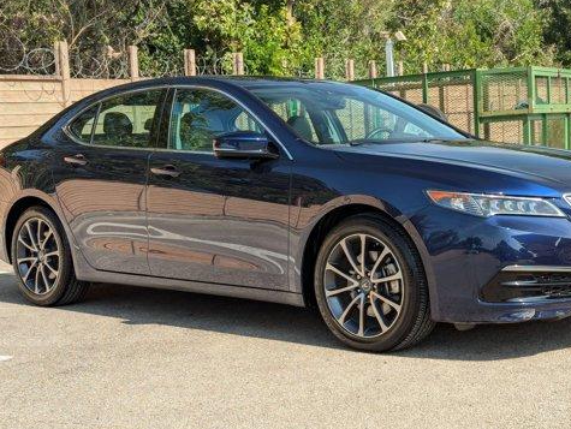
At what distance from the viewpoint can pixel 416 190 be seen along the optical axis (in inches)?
212

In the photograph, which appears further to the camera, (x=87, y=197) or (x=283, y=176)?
(x=87, y=197)

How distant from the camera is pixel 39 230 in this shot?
7502mm

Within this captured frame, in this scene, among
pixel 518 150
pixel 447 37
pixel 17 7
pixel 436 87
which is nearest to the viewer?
pixel 518 150

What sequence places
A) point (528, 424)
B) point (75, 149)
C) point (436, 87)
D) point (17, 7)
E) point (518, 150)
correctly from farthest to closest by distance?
point (17, 7) > point (436, 87) > point (75, 149) > point (518, 150) > point (528, 424)

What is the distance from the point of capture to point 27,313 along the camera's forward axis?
7313mm

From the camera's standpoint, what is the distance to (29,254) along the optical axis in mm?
7637

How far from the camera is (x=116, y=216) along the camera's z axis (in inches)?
270

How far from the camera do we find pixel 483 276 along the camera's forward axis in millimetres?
5162

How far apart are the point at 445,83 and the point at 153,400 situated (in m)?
11.1

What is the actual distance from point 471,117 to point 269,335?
9.49 m

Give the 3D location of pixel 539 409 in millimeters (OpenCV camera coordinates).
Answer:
(1114, 855, 4471)

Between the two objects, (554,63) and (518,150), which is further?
(554,63)

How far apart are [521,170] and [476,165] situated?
0.24 m

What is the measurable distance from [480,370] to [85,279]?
3.15 meters

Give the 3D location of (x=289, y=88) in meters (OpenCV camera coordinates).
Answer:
(0.02, -0.82, 6.66)

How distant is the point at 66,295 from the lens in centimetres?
738

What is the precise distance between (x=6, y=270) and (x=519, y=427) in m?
6.34

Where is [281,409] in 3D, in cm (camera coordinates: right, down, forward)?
(-2, 89, 468)

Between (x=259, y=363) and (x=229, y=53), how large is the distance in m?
16.6

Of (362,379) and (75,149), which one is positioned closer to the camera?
(362,379)

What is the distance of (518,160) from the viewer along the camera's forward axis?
5.65 m

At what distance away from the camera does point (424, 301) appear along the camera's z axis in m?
5.35
